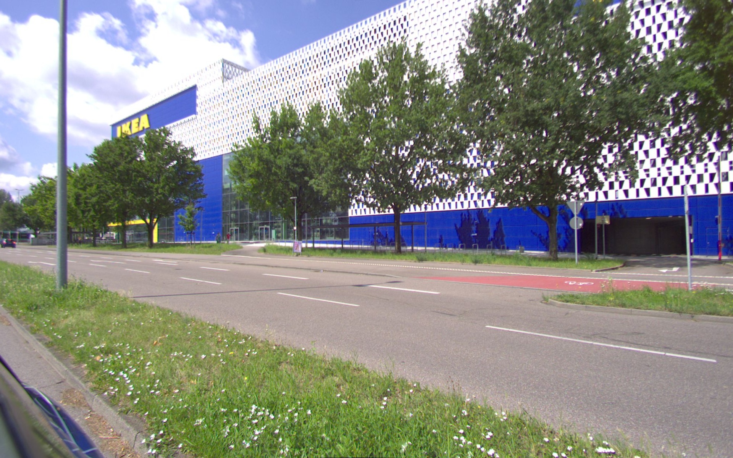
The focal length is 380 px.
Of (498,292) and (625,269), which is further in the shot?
(625,269)

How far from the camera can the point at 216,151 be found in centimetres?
6841

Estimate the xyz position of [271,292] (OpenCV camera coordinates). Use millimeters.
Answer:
(-2538, 1792, 10839)

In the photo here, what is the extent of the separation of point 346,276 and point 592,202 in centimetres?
2678

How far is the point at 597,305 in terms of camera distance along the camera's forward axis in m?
8.58

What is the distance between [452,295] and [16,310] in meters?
9.71

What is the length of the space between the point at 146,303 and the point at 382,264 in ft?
49.7

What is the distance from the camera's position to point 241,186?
32.2m

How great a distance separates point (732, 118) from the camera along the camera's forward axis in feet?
67.4

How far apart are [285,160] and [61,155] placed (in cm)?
2368

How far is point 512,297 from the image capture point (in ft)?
35.1

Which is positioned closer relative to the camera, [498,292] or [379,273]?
[498,292]

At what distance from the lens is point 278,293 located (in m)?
10.7

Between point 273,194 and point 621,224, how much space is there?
3502cm

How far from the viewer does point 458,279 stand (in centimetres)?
1530

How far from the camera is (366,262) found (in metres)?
24.1

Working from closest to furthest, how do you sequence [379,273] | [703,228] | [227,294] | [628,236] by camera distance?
[227,294] < [379,273] < [703,228] < [628,236]

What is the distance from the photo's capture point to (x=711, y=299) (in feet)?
27.7

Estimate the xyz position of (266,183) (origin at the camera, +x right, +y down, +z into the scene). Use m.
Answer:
(-8.41, -3.87, 33.90)

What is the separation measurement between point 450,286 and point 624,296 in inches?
205

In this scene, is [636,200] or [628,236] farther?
[628,236]

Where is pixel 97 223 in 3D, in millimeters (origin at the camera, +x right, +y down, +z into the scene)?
(-37949, -603, 54809)

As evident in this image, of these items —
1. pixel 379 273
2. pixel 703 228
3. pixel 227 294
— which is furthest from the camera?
pixel 703 228
